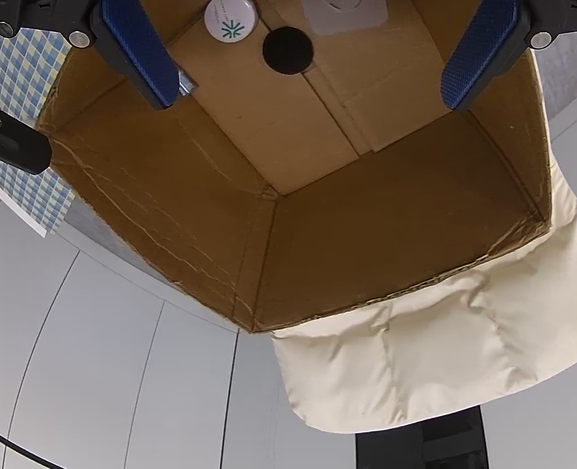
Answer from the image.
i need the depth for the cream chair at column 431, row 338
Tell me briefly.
Depth: 15.1in.

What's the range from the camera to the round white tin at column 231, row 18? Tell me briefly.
Depth: 10.2in.

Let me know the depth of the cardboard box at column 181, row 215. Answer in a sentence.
It's 11.7in away.

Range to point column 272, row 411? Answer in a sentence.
That's 42.7in.

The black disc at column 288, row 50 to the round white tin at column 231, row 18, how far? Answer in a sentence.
I'd say 2.7in.

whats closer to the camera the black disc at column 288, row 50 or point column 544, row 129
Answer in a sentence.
The nearer one is point column 544, row 129.

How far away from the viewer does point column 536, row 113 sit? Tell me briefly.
Close to 4.8in.

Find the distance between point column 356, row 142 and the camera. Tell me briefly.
Looks like 14.8in.

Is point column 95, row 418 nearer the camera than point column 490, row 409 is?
No.

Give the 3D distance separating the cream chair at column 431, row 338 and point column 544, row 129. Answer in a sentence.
I'd say 13.2in.

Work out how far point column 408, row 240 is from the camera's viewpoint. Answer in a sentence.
The depth is 10.2in.

